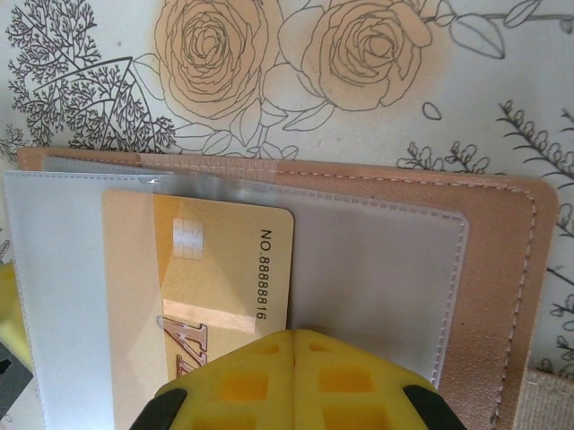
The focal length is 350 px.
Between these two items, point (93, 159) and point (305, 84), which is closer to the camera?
point (305, 84)

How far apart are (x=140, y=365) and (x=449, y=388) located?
93mm

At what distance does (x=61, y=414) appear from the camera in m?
0.131

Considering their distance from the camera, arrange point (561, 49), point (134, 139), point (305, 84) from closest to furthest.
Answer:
point (561, 49) < point (305, 84) < point (134, 139)

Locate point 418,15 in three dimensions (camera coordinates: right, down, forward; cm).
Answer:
(2.7, -4.1, 7.2)

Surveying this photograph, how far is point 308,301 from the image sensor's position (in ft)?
0.301

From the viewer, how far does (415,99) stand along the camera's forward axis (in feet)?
0.246

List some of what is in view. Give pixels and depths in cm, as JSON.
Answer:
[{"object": "card holder", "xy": [502, 269], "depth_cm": 7.3}, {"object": "flowered table", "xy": [502, 81], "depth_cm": 6.8}]

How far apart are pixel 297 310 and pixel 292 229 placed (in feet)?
0.074

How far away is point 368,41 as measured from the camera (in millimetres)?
77

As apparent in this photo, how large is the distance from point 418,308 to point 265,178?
0.049 m

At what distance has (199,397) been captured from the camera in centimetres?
6.1

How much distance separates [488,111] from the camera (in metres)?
0.070

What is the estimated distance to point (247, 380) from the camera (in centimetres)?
7.3

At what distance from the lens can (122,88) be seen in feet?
0.355

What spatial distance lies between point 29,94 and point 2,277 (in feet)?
0.220

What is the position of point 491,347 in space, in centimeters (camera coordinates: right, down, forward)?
(4.5, 2.9, 7.7)

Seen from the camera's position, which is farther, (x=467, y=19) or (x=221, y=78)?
(x=221, y=78)
